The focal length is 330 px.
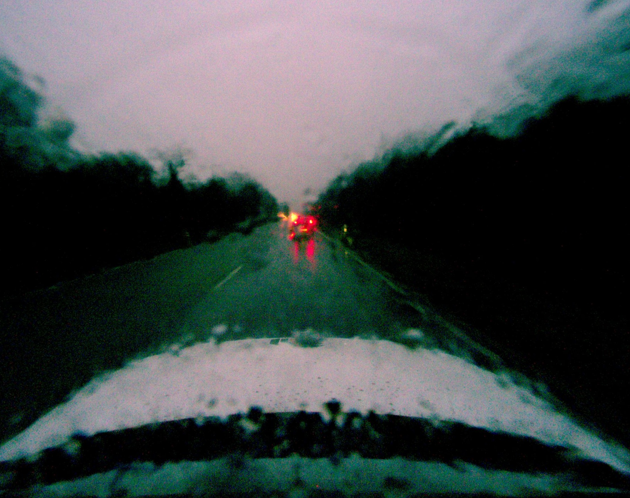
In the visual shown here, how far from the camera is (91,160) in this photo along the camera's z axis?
16.5m

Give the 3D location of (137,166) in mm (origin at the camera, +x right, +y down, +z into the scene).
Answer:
(-11364, -5187, 19713)

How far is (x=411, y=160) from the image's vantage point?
23.5m

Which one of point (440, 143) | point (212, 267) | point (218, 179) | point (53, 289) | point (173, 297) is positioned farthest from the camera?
point (218, 179)

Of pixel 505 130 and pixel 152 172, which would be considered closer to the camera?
pixel 505 130

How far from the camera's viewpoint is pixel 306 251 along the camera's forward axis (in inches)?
943

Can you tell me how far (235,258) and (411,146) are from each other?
16.3 meters

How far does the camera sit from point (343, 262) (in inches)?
765

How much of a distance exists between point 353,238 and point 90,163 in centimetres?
1518

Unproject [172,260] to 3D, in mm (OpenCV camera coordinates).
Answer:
(-5147, 400, 11533)

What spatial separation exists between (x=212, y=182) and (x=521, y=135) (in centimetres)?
3693

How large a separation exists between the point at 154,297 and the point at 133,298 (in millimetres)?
377

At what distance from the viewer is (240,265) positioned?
1016cm

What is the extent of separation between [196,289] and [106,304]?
172cm

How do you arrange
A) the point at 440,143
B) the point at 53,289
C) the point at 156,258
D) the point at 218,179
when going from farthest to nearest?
1. the point at 218,179
2. the point at 440,143
3. the point at 156,258
4. the point at 53,289

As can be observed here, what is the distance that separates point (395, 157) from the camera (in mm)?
23301

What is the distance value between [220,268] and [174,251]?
20.3 feet

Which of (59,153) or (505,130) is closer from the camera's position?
(505,130)

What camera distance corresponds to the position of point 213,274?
28.7 feet

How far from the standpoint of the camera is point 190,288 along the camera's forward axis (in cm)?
686

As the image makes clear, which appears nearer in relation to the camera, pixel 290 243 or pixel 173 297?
pixel 173 297

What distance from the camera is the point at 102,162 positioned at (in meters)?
16.7

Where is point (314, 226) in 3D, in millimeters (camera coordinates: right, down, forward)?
(-72, -1656, 23999)
